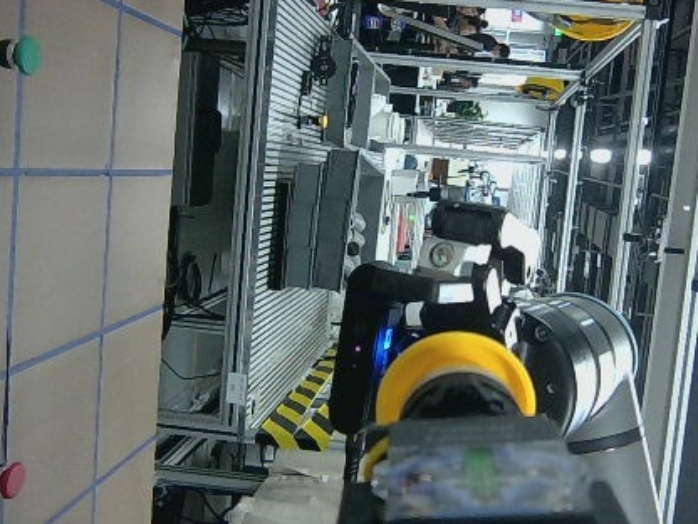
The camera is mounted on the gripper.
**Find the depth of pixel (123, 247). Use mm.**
Roughly 1251mm from the viewpoint.

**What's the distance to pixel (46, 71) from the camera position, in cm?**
Around 98.3cm.

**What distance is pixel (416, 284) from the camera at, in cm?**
37.4cm from the camera.

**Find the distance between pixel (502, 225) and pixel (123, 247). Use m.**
About 1.067m apart.

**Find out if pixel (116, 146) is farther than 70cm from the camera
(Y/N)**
Y

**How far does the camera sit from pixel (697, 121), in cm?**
That's 155.1cm.

